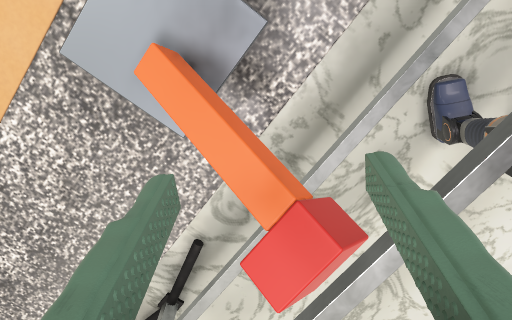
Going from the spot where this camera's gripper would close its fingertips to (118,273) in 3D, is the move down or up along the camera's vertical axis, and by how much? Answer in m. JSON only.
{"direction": "down", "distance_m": 0.022}

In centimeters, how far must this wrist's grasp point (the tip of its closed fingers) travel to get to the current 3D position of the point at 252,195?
8.4

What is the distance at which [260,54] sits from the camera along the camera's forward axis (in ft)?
1.251

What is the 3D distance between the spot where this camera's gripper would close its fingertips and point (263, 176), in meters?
0.079

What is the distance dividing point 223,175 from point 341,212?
8.6cm

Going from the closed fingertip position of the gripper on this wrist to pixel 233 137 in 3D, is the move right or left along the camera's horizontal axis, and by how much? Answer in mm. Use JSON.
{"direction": "left", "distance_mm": 21}

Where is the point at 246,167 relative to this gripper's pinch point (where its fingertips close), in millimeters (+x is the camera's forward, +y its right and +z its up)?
(85, -12, 4)

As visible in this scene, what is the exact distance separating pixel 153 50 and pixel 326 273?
206 mm

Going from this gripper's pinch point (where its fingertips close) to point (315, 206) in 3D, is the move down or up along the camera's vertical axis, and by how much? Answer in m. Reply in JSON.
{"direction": "down", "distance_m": 0.020}

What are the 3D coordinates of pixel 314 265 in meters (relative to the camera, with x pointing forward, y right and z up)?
(0.227, 0.034, -0.061)

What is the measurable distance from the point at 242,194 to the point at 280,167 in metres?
0.032

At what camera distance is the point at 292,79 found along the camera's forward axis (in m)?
0.390

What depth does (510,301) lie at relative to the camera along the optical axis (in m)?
0.079

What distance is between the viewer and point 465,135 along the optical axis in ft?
3.129

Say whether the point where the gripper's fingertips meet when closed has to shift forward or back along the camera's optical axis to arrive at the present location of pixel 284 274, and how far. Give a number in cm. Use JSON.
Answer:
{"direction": "forward", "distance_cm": 6.8}

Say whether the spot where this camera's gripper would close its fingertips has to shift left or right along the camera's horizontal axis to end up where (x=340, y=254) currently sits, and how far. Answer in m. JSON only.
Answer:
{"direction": "right", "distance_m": 0.042}

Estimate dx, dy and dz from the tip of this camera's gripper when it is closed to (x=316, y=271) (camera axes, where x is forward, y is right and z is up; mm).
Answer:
(58, 29, -55)

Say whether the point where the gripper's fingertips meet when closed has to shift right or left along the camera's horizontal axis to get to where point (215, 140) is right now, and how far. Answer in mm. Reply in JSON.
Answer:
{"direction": "left", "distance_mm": 34}

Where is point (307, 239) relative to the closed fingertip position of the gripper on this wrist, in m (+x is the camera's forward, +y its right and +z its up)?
(0.062, 0.024, -0.038)

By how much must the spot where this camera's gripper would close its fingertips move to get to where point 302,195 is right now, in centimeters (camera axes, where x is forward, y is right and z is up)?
(7.9, 2.3, -1.3)
